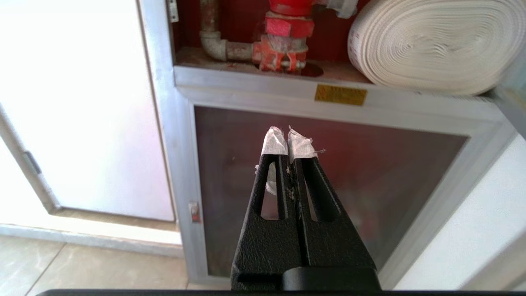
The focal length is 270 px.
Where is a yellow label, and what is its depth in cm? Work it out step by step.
Position in the image: (331, 93)
Edge pixels: (316, 92), (365, 98)
Size in pixels = √((365 − 316)² + (98 − 92)²) = 49 px
Real size ≈ 8.7 cm
Distance from the camera = focal length × real size / size in pixels = 270 × 8.7 / 49 = 47.9 cm
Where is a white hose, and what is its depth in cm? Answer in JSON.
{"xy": [433, 45], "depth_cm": 44.2}
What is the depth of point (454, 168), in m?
0.540
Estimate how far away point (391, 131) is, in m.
0.505
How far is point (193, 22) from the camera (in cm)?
53.6
